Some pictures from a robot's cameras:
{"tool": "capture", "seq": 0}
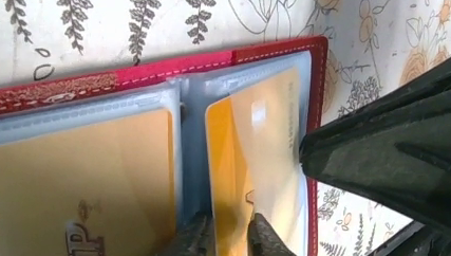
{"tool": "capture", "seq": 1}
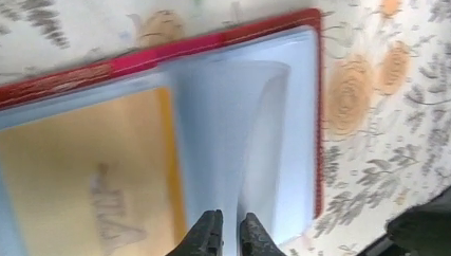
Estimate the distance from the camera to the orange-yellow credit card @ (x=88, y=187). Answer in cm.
14.5 centimeters
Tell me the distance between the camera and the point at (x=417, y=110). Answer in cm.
28.5 centimeters
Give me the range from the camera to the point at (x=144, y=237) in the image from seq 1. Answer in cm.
16.3 centimeters
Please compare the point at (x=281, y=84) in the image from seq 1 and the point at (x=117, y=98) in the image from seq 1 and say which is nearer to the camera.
The point at (x=117, y=98) in the image from seq 1
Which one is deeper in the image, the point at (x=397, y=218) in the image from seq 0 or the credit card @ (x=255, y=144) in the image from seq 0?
The point at (x=397, y=218) in the image from seq 0
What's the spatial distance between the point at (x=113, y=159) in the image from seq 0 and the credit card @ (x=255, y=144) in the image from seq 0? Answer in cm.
5.5 centimeters
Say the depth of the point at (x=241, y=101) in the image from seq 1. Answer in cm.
17.8 centimeters
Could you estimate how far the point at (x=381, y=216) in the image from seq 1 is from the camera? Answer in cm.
29.1 centimeters
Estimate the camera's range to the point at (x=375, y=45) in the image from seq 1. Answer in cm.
23.5 centimeters
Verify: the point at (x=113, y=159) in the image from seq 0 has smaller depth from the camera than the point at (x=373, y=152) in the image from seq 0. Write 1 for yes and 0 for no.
1
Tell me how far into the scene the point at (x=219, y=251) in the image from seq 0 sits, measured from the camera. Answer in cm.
14.8 centimeters
